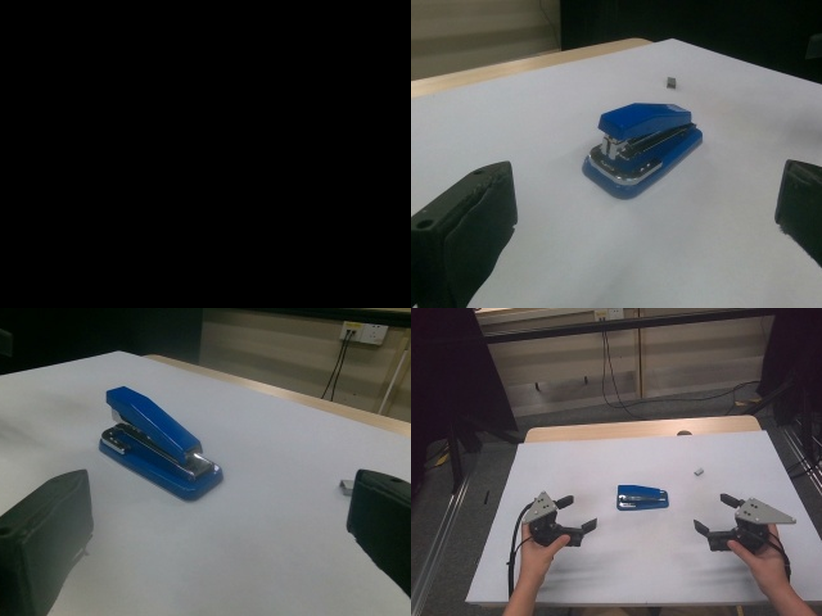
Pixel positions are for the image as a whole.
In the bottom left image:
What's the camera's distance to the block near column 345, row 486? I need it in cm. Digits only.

24.4

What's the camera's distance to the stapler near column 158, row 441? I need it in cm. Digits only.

24.2

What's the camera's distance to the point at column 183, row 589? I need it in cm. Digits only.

16.6

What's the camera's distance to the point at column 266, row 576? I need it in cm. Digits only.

17.6

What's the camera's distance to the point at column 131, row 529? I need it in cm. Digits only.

20.2

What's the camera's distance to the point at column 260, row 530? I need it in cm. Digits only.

20.8

